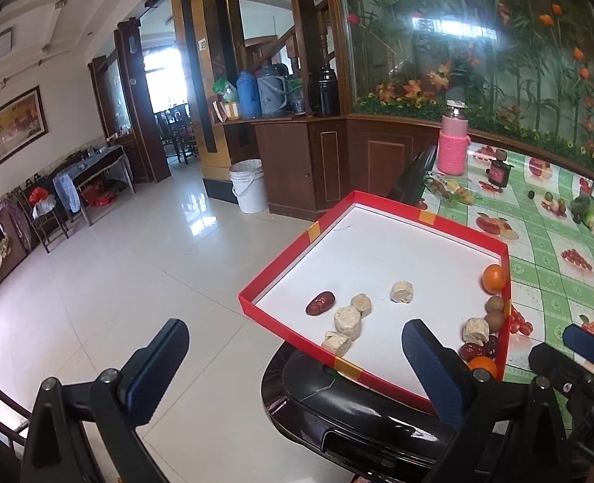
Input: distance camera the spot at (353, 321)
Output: 0.21 meters
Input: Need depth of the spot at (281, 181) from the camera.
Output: 1.76 meters
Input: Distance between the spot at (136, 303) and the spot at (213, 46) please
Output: 1.91 meters
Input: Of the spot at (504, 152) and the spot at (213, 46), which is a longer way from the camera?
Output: The spot at (213, 46)
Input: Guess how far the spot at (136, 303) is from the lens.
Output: 1.31 meters
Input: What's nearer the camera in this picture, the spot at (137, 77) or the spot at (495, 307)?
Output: The spot at (495, 307)
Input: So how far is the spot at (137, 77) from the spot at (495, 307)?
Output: 3.84 meters
